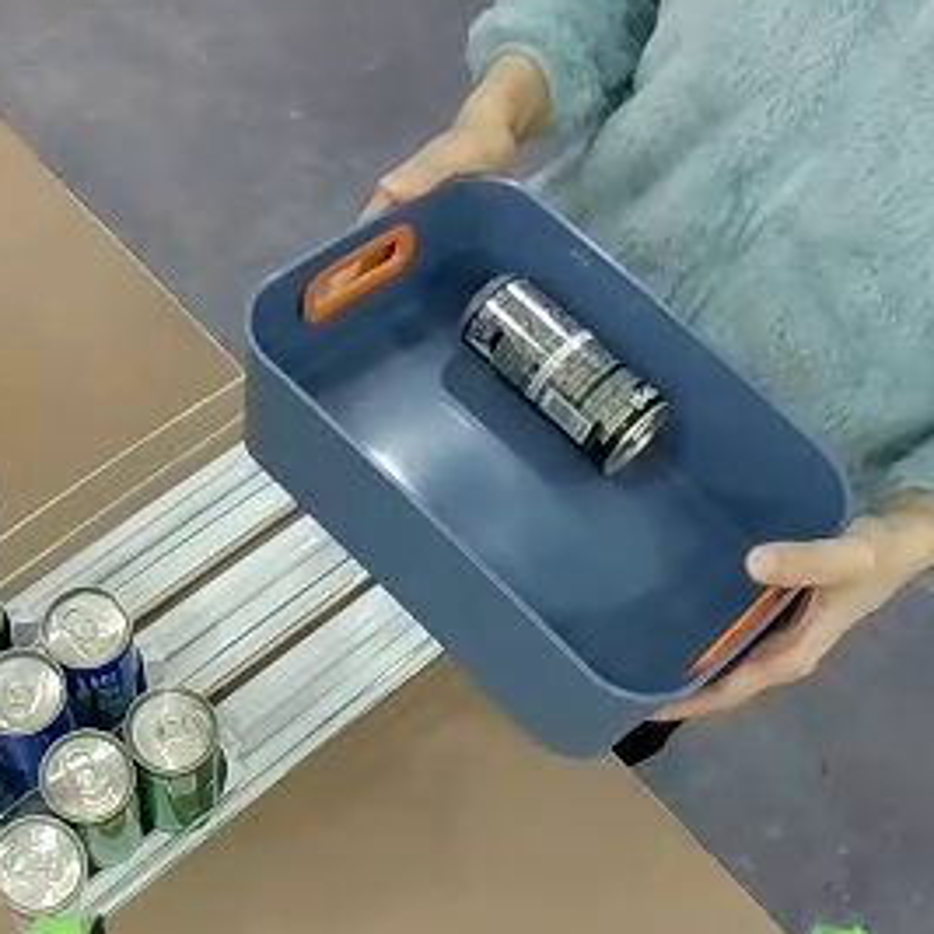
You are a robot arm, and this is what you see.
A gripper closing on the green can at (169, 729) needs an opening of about 5 cm.
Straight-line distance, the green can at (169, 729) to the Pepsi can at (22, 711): 8 cm.
